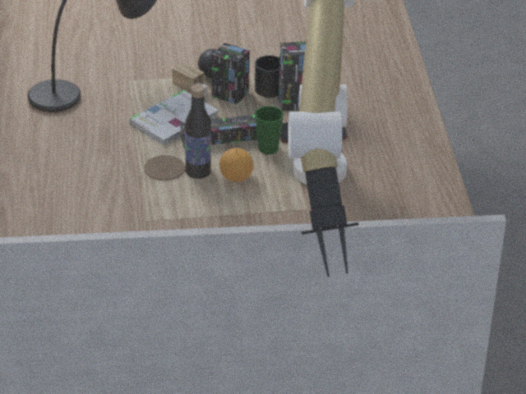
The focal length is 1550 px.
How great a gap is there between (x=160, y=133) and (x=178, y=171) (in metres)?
0.142

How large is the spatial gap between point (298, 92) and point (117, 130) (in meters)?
0.448

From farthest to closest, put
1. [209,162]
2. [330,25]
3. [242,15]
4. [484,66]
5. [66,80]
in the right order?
[484,66] → [242,15] → [66,80] → [209,162] → [330,25]

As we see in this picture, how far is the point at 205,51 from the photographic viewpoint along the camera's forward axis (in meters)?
3.871

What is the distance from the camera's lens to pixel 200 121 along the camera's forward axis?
3.477 meters

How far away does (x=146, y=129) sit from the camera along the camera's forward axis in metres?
3.692

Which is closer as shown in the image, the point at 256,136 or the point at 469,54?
the point at 256,136

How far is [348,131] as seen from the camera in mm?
3728

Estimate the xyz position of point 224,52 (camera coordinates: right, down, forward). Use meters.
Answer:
(-0.093, -0.350, 3.767)

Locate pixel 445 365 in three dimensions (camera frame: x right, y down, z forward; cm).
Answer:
(40.9, 37.8, 347.5)

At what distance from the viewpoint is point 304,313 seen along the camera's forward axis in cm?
333.9

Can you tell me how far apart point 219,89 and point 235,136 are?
0.616 ft

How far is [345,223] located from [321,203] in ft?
0.208

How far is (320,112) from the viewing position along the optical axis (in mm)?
3100

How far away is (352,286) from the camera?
3.304m

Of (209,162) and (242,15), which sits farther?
(242,15)

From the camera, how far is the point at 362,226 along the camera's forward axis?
3208 millimetres
